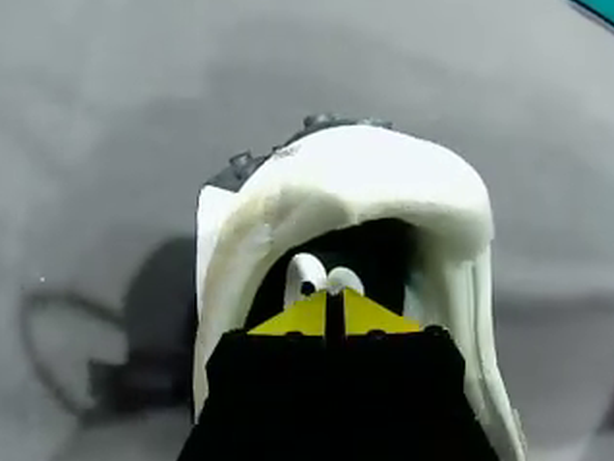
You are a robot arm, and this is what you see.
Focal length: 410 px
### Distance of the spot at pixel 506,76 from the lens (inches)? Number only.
8.8

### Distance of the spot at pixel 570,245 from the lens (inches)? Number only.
8.9

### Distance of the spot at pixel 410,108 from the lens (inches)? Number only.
8.2

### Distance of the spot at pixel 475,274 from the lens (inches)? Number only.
4.4

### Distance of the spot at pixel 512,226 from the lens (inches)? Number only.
8.5

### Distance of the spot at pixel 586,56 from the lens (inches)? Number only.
9.7

